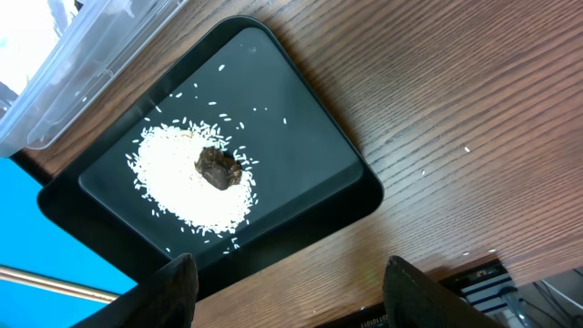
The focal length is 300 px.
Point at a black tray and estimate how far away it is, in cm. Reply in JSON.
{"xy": [319, 189], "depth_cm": 29.1}
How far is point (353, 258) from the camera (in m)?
0.335
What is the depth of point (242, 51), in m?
0.231
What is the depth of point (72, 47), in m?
0.142
